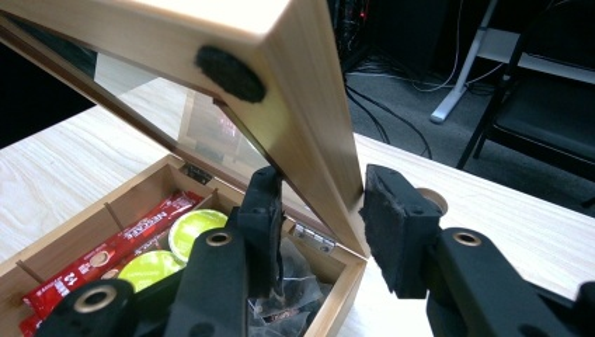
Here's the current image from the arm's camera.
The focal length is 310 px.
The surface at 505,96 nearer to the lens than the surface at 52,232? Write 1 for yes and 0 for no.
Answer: 0
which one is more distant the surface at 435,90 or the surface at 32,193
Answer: The surface at 435,90 is the farther one.
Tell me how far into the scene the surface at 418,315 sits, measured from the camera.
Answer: 27.8cm or so.
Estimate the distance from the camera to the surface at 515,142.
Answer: Looks like 89.5cm.
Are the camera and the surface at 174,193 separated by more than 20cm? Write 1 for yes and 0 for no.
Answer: 1
